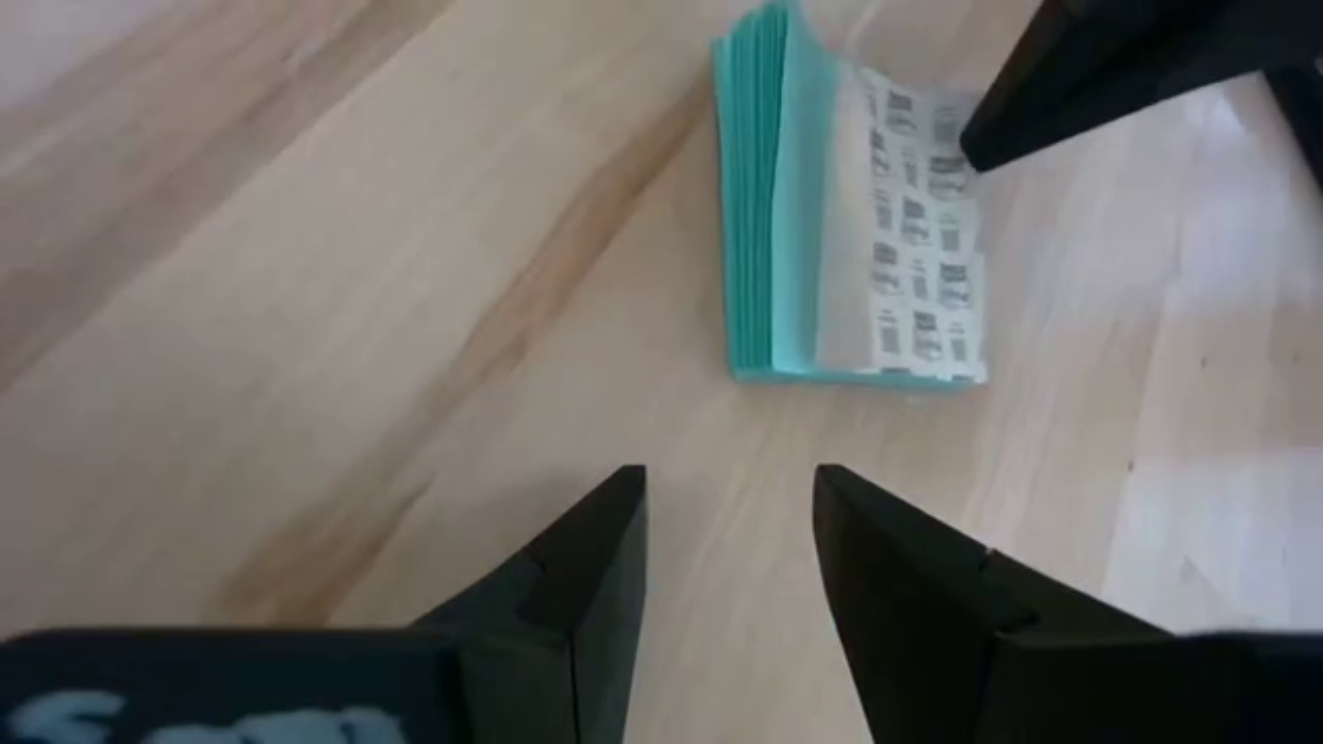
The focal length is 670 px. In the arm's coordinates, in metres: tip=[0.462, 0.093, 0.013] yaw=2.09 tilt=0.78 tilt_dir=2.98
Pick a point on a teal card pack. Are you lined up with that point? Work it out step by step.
Teal card pack: at (852, 259)
Going straight down, the gripper lands at: (666, 492)
Offset right in the image ≈ 0.039 m
Offset up in the image ≈ 0.050 m
Image right, in the arm's axes = (cos(yaw), sin(yaw)) = (cos(2.09), sin(2.09)) = (-0.496, 0.868)
Image up, in the arm's axes = (-sin(yaw), cos(yaw)) = (-0.868, -0.496)
Move = offset right · image right + offset up · image up = 0.039 · (-0.496, 0.868) + 0.050 · (-0.868, -0.496) = (-0.063, 0.009) m
Goal = tip + move = (0.462, 0.093) + (-0.063, 0.009) = (0.399, 0.102) m
Distance to move = √((-0.063)² + 0.009²) = 0.064 m
Lined up (within 0.02 m)? 0.064 ≥ 0.02, so no
